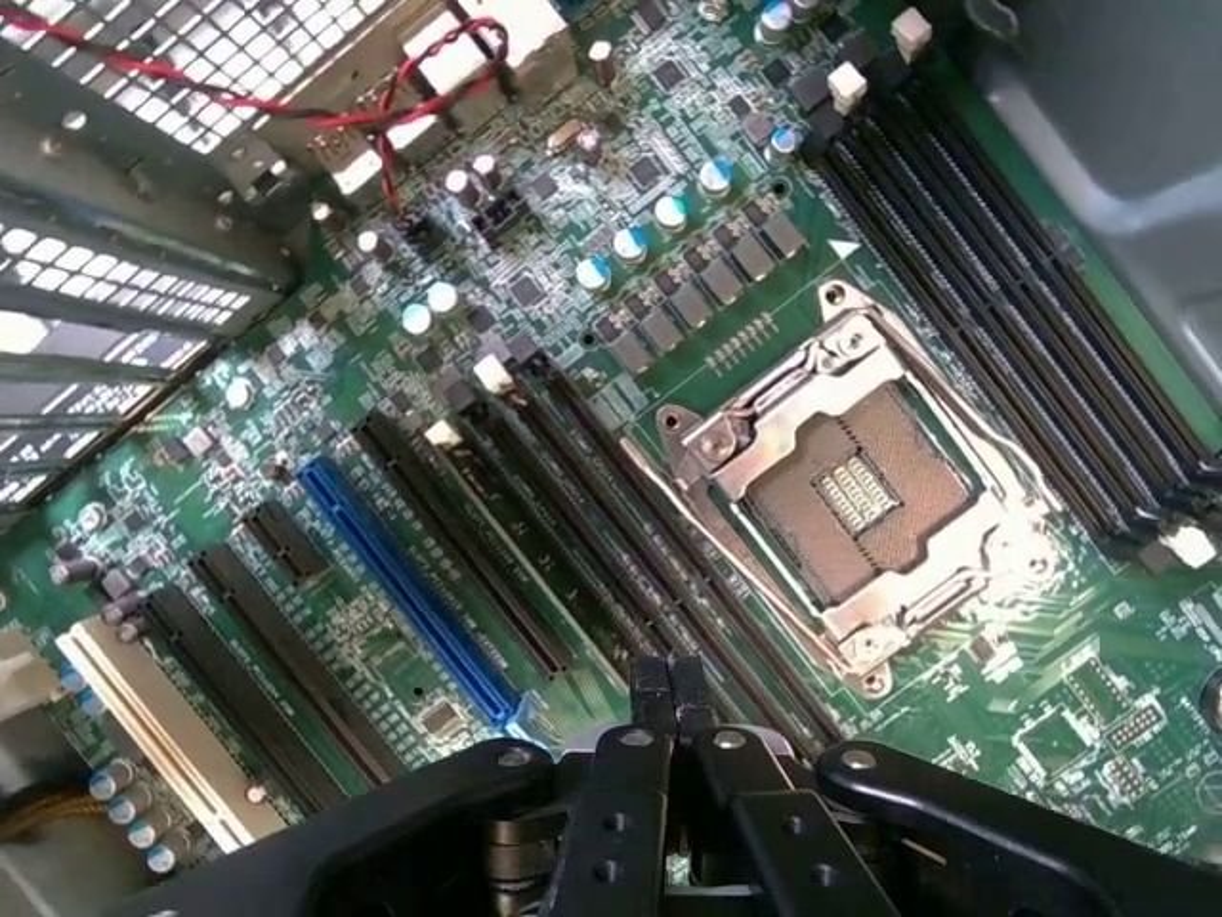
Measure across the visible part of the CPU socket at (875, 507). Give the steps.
Actual size ~ 8.3 cm
Edges: (764, 375), (959, 606)
Size in pixels = sqrt((959 - 764)**2 + (606 - 375)**2) = 302 px
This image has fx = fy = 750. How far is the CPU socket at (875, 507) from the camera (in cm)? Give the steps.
Distance = focal length * actual size / size in pixels = 750 * 8.3 / 302 = 20.6 cm
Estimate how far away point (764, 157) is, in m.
0.205
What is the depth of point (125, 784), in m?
0.220
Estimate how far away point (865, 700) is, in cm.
21.3
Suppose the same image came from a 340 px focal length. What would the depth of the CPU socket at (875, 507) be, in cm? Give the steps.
Distance = focal length * actual size / size in pixels = 340 * 8.3 / 302 = 9.3 cm
